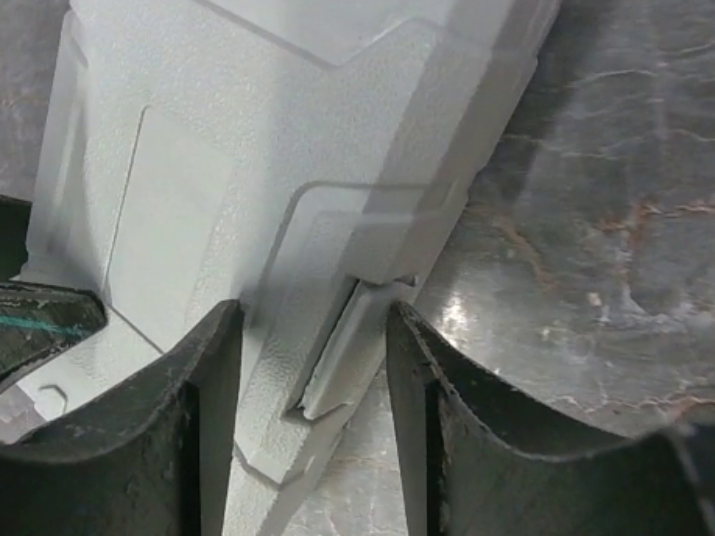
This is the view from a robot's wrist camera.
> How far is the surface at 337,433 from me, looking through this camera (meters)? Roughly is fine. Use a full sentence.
The estimated depth of the surface at 337,433 from the camera is 0.18 m.
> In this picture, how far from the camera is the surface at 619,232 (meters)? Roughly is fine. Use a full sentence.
From the viewpoint of this photo, the surface at 619,232 is 0.15 m away.
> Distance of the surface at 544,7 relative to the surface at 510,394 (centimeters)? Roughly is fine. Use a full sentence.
Taking depth into account, the surface at 510,394 and the surface at 544,7 are 7 cm apart.
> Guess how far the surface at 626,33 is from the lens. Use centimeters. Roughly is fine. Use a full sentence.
From where the picture was taken, the surface at 626,33 is about 14 cm away.
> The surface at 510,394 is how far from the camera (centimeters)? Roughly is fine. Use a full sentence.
In this image, the depth of the surface at 510,394 is roughly 9 cm.
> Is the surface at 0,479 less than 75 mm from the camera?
yep
